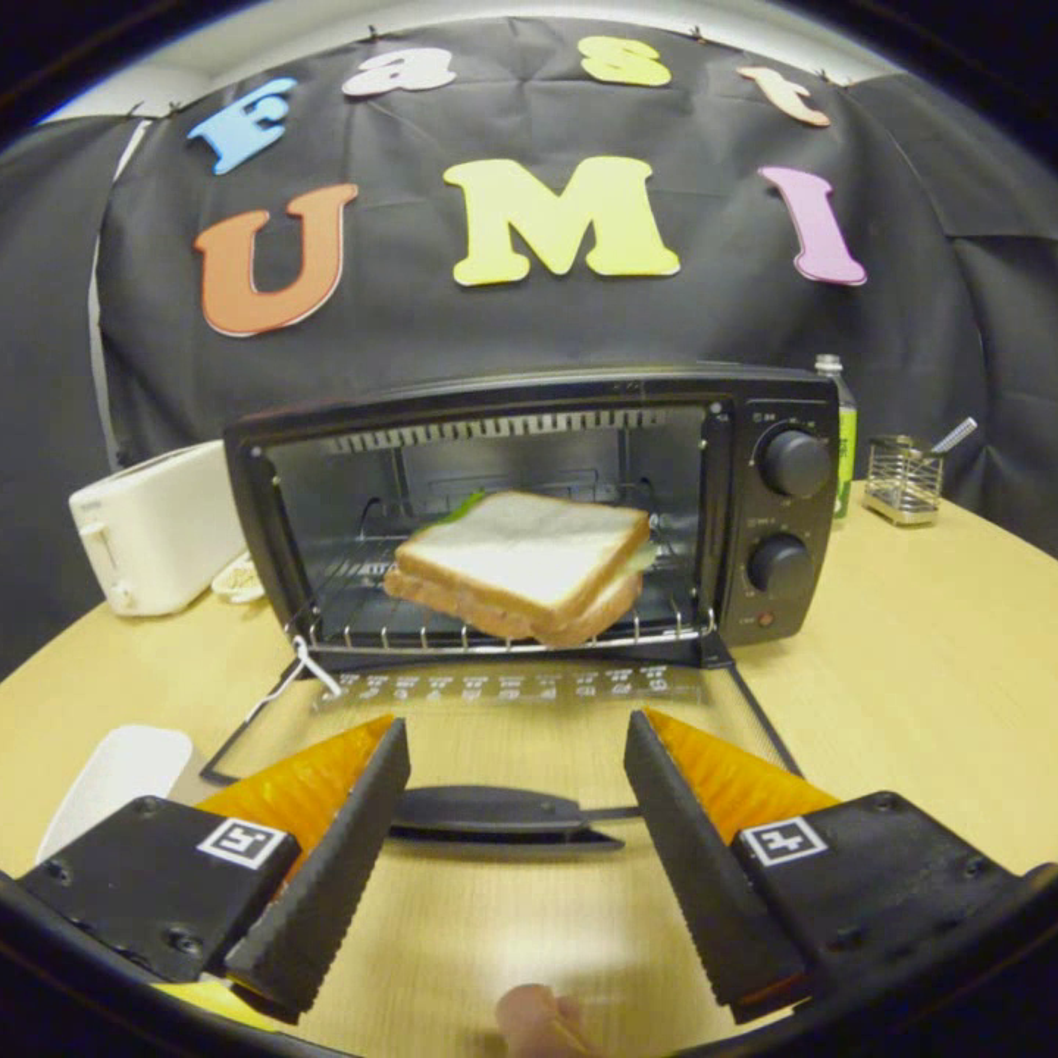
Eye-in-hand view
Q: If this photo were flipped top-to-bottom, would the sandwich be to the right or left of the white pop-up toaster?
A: Right.
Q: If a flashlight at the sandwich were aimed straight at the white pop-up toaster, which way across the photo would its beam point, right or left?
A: Left.
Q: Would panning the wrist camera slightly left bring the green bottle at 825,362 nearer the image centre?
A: No.
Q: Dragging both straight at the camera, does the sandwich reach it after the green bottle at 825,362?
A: No.
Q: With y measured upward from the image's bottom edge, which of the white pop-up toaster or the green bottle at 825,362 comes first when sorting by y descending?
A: The green bottle.
